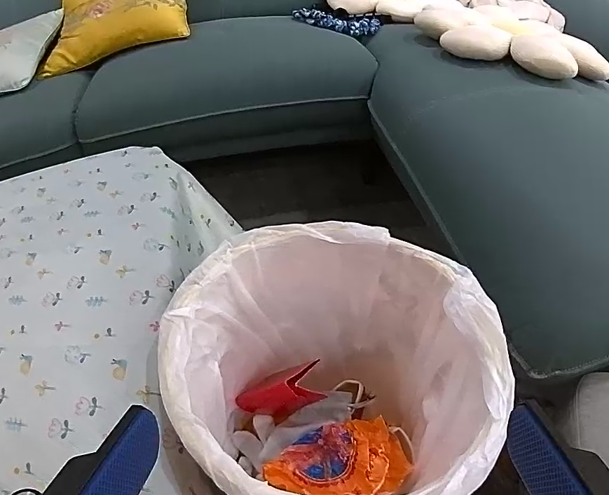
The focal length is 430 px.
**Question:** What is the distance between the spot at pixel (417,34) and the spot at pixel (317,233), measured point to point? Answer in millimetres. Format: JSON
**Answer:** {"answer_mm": 884}

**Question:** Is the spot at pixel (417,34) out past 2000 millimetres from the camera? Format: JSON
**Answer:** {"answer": false}

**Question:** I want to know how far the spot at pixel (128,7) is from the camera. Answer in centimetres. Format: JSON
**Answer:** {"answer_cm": 96.1}

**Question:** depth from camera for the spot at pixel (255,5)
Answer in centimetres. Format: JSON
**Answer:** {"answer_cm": 121.6}

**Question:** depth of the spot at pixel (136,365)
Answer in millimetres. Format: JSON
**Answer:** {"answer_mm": 308}

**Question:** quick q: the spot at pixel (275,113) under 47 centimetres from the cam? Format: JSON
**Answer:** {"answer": false}

